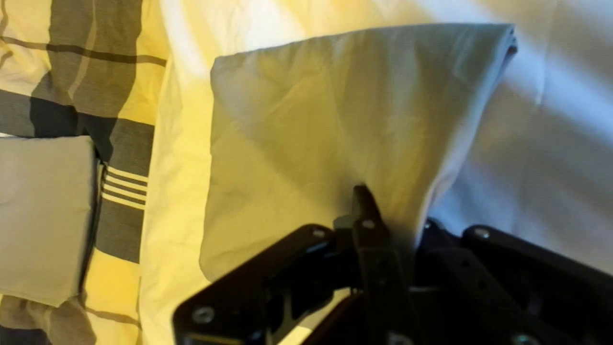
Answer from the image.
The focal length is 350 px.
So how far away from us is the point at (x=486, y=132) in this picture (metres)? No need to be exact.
0.20 m.
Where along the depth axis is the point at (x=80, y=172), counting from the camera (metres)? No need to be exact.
0.44 m.
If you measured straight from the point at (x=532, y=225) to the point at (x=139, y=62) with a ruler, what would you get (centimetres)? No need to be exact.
44 cm.
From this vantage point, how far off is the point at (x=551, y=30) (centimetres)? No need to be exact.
20 cm.
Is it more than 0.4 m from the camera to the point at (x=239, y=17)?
No.
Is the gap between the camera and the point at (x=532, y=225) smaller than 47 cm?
Yes.
